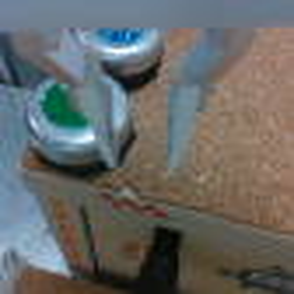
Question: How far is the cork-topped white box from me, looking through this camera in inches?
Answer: 9.8

